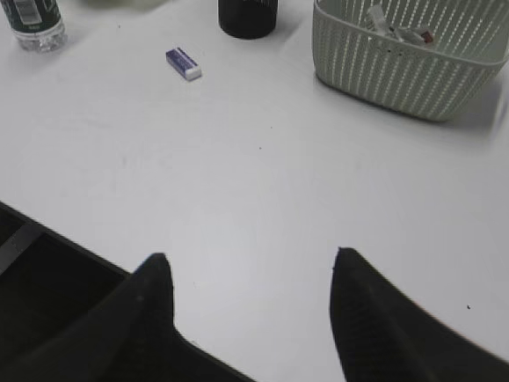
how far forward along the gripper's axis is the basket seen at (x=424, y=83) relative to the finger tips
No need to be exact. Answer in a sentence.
Depth-wise, along the approach, the basket lies in front of the fingers by 0.34m.

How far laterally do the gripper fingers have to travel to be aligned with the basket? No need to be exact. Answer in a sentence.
Centering the tool tip on the basket calls for a sideways translation of 0.18m to the right.

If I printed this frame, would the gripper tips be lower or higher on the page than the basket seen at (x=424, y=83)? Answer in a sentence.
The gripper tips are lower in the frame.

